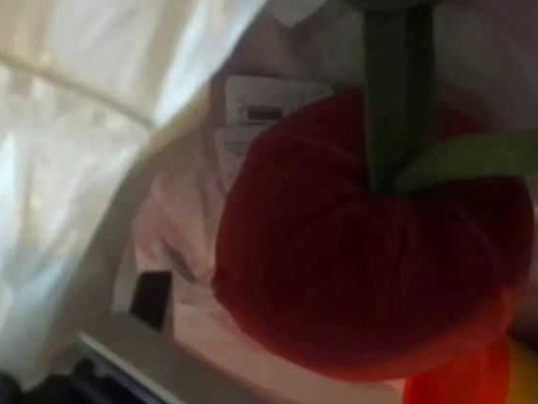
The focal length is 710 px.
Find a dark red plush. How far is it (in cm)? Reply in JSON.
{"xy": [373, 273], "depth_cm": 17.2}
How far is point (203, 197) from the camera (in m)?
0.241
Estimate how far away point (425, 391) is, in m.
0.230
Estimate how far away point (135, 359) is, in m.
0.112
